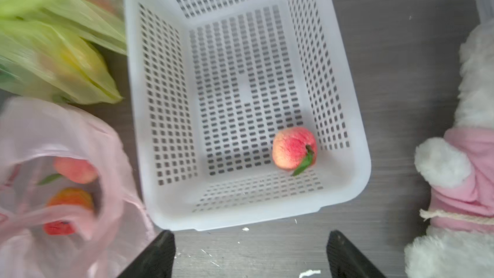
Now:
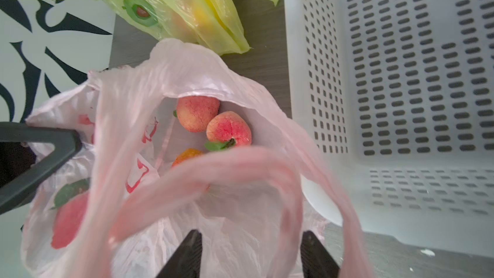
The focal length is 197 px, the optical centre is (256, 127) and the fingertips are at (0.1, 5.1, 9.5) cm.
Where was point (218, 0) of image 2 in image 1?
[81, 62]
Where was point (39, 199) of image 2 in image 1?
out of view
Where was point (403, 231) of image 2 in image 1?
[201, 224]
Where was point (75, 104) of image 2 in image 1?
out of view
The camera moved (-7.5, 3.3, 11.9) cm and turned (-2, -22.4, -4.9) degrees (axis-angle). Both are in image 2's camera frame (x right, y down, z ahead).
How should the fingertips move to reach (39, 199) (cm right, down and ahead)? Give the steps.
In image 1: out of view, so can't triangulate
Depth by eye ≈ 14.5 cm
Right of the camera ≈ -16.1 cm
Down from the camera ≈ 5.0 cm
From the fingertips = (right, down, depth) - fingertips = (-16.1, 5.0, 14.5) - (0.1, 5.1, 9.5) = (-16.2, -0.1, 5.0) cm
Would closing now pinch that exact spot? no
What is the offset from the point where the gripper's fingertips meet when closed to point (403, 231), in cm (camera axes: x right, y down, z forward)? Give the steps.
In image 1: (201, 224)
Lens distortion: small
With the camera's turn undone = (201, 224) rotated by (2, 22.4, 4.9) degrees = (272, 211)
Disparity in x = 272 - 403 = -131 px
Pixels from centre = 272 - 256 = 16 px
Depth = (focal length × move right - pixels from centre × move ahead) / disparity = (197 × (-7.5) - 16 × 11.9) / (-131) = (-1477.5 - 190.4) / (-131) = -1667.9 / (-131) = 12.7 cm
Right of the camera ≈ 9.5 cm
Down from the camera ≈ 6.3 cm
From the fingertips = (right, down, depth) - fingertips = (9.5, 6.3, 12.7) - (0.1, 5.1, 9.5) = (9.4, 1.2, 3.2) cm
Would closing now pinch that exact spot? no
